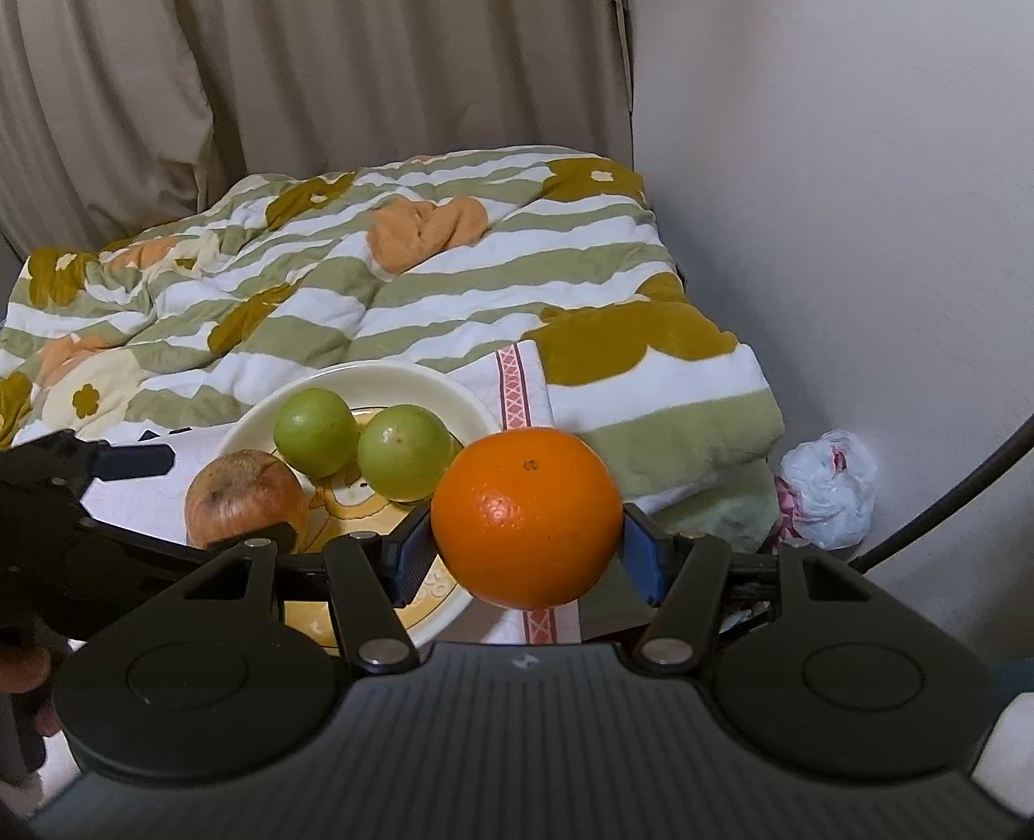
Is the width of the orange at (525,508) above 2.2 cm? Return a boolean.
true
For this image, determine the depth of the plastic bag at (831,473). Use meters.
Somewhere near 0.529 m.
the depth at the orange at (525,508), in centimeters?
The depth is 11.3 cm.
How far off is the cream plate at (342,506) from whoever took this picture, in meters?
Depth: 0.268 m.
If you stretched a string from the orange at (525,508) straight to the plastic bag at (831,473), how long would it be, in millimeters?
Just about 581 mm.
